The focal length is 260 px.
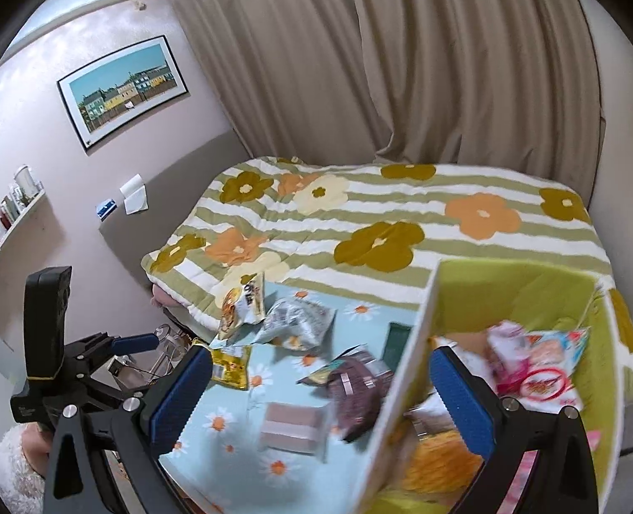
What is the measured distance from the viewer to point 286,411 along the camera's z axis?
30.3 cm

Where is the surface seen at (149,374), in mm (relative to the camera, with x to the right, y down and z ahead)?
(-1030, 700, 1202)

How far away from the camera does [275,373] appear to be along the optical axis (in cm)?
38.6

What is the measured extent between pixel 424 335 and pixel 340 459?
0.197 m

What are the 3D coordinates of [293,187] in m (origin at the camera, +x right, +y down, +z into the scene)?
(-0.120, -0.370, 1.335)

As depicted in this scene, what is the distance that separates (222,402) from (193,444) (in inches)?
3.92

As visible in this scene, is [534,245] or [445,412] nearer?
[445,412]

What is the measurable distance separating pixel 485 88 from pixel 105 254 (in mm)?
2010

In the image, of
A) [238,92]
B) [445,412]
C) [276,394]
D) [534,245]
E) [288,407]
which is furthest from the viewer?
[238,92]

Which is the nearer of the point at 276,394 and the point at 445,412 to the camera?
the point at 445,412

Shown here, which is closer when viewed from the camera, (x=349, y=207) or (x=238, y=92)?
(x=349, y=207)

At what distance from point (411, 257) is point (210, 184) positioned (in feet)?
3.958

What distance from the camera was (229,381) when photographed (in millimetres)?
369

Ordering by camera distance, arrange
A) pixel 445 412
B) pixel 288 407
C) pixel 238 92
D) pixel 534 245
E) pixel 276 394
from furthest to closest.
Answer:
1. pixel 238 92
2. pixel 534 245
3. pixel 276 394
4. pixel 288 407
5. pixel 445 412

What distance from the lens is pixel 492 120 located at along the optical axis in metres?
0.878

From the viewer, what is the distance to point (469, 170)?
0.950m

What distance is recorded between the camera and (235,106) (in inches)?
57.96

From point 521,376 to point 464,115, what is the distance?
1220 mm

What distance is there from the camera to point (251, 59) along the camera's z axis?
1215 mm

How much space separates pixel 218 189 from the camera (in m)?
1.348

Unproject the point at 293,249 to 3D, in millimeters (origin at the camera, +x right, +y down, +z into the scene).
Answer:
(-82, -26, 936)

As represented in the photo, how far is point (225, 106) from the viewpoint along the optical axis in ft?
4.722

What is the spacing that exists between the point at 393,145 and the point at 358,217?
0.571 m
